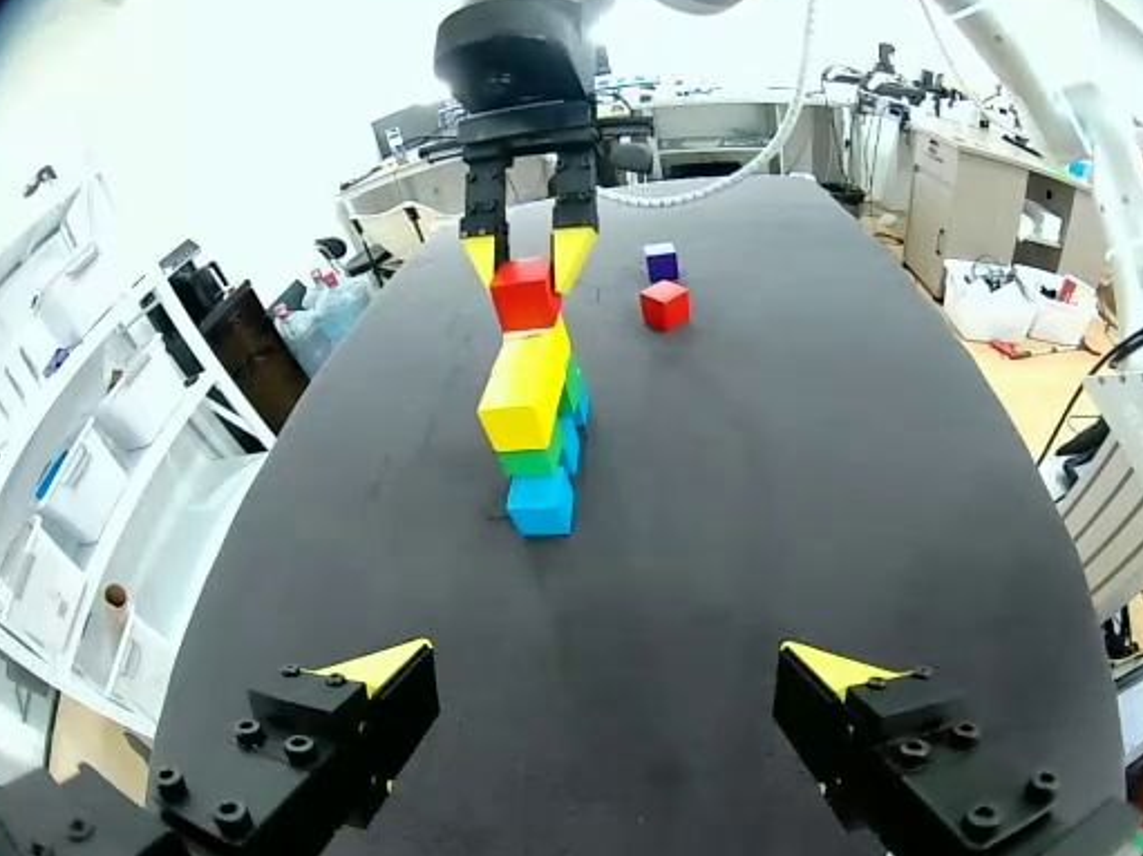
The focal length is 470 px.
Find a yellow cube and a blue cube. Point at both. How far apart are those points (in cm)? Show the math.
Yellow cube: pixel (529, 372), depth ≈ 23.7 cm
Blue cube: pixel (540, 499), depth ≈ 25.9 cm
Gap in the image plane ≈ 6.6 cm
Depth gap = 25.9 - 23.7 = 2.2 cm
Total distance = √(gap in the image plane² + depth gap²) = √(6.6² + 2.2²) = 7.0 cm
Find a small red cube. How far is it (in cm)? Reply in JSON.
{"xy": [663, 300], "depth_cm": 37.1}
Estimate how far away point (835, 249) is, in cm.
45.6
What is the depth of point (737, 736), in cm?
18.7
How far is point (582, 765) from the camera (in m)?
0.191
